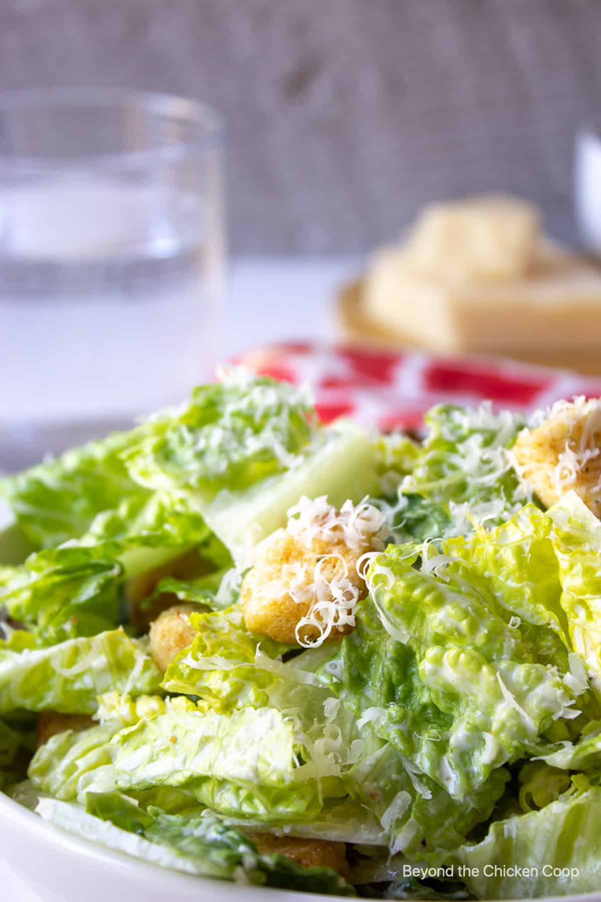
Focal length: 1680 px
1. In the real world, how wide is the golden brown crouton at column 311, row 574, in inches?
0.8 in.
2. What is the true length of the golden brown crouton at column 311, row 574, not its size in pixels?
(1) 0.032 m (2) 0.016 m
1
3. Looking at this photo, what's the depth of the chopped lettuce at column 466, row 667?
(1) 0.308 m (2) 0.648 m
1
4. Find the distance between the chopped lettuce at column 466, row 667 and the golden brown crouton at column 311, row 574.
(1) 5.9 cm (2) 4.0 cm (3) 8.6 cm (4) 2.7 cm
2
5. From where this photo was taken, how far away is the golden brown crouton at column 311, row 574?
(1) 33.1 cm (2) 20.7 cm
1
